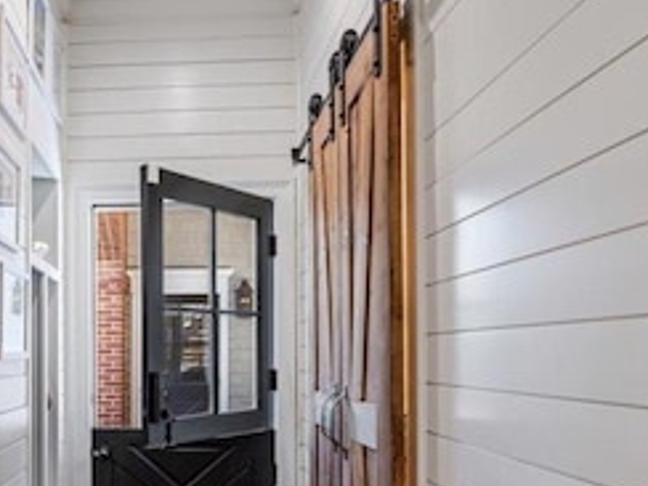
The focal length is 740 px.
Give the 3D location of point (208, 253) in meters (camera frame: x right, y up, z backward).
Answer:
(-0.58, -0.05, -3.70)

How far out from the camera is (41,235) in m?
3.63

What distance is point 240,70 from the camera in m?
4.27

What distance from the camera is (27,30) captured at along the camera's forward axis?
307 cm

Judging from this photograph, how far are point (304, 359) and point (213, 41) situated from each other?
1818mm

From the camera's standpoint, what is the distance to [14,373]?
2601 millimetres

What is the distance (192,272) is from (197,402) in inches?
25.2

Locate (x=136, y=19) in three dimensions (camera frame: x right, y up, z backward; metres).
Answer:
(-1.05, 1.22, -4.20)

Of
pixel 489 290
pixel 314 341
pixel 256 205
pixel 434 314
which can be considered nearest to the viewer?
pixel 489 290

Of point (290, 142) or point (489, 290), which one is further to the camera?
point (290, 142)

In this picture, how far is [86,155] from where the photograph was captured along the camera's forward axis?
4005mm

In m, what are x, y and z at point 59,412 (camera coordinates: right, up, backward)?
(-1.37, -0.88, -3.63)

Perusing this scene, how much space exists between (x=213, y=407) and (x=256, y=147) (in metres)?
1.47

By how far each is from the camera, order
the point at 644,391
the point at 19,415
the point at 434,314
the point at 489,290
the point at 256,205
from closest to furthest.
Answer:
the point at 644,391, the point at 489,290, the point at 434,314, the point at 19,415, the point at 256,205

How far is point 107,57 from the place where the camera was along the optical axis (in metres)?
4.14

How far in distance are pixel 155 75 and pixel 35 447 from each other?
6.98 ft

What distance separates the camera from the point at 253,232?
4042 millimetres

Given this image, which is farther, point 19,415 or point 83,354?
point 83,354

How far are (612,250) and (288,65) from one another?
3.28 meters

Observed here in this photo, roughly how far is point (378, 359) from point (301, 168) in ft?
7.14

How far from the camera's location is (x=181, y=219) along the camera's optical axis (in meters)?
3.63

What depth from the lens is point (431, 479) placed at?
76.2 inches

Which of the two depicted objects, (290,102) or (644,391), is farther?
(290,102)
